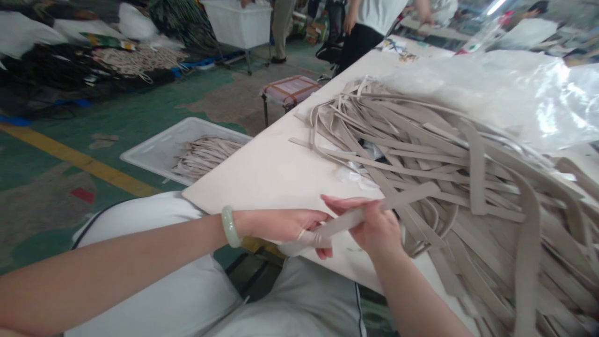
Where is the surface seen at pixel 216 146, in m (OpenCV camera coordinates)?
(-0.521, -0.194, 0.905)

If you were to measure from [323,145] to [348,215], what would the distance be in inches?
11.44

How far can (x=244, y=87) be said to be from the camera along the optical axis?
196.3cm

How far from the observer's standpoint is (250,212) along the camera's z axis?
0.648 ft

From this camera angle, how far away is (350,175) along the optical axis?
0.382 meters

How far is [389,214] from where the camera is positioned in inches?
8.33

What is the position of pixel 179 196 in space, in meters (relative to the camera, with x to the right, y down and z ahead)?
(-0.251, 0.070, 0.304)

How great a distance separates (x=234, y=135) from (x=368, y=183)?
3.189ft

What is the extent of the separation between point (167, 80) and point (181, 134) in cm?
153.1

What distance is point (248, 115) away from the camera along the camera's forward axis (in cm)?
156.2

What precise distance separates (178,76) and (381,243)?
9.186 feet

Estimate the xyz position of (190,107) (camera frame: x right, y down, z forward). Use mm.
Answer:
(-1132, -868, 1513)

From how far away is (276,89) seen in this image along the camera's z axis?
1965 mm

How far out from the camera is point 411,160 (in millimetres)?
382

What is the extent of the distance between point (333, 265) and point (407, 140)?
42.6 centimetres

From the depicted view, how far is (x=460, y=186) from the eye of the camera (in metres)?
0.321

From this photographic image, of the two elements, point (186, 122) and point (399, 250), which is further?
point (186, 122)

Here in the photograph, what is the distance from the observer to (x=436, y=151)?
0.344 metres

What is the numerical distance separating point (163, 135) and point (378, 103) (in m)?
1.136
